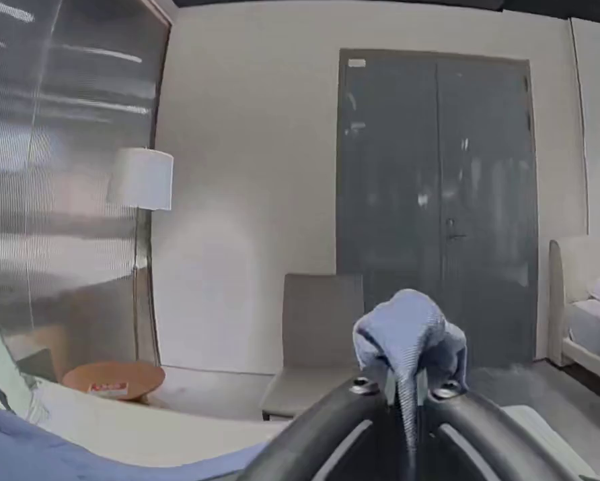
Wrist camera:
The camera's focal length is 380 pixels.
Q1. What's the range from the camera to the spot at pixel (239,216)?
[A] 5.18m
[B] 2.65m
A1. B

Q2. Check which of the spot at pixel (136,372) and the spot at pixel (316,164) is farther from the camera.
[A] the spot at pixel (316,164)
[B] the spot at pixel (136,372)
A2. A

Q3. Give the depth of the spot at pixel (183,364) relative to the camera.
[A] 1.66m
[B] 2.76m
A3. B

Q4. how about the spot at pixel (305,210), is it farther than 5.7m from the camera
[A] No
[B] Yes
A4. A

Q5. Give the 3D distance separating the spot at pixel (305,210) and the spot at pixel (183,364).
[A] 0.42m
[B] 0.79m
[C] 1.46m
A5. C

